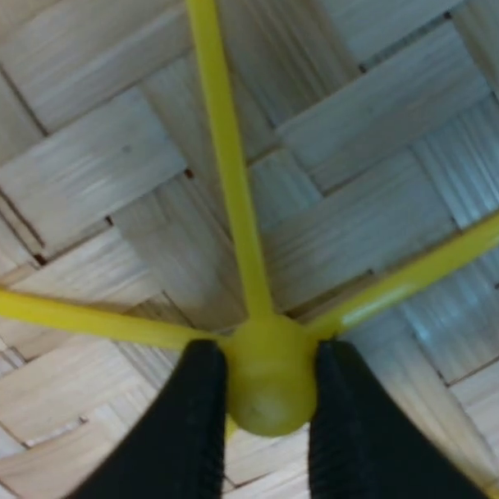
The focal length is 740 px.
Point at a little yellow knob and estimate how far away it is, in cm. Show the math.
Location: (270, 348)
Edges: (266, 318), (278, 436)
Size in the image = √((278 - 266)² + (436 - 318)²) = 119 px
Physical size ≈ 1.9 cm
Depth = focal length · physical size / size in the image = 740 · 1.9 / 119 = 11.8 cm
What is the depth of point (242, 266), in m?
0.12
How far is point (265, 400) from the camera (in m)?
0.11
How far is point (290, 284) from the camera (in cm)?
12.5
